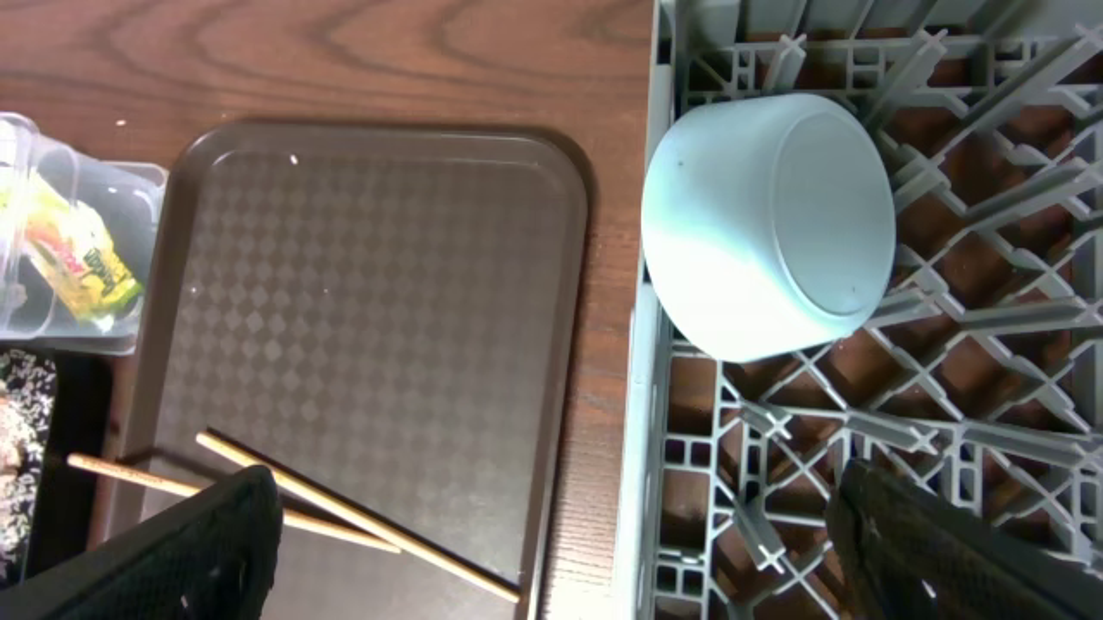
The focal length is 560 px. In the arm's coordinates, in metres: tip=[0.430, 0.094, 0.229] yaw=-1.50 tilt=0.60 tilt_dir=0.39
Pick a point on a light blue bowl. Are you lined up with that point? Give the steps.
Light blue bowl: pixel (771, 226)
Spot straight below the gripper: (619, 438)
Offset right in the image ≈ 0.058 m
Offset up in the image ≈ 0.079 m
Image right, in the arm's axes = (cos(yaw), sin(yaw)) = (cos(-1.50), sin(-1.50)) = (0.071, -0.997)
Image up, in the arm's axes = (-sin(yaw), cos(yaw)) = (0.997, 0.071)
Move = offset right × image right + offset up × image up = 0.058 × (0.071, -0.997) + 0.079 × (0.997, 0.071) = (0.083, -0.052) m
Goal = tip + move = (0.430, 0.094) + (0.083, -0.052) = (0.513, 0.042) m
Length of the move = √(0.083² + (-0.052)²) = 0.098 m
Lined up (within 0.02 m)? 0.098 ≥ 0.02, so no
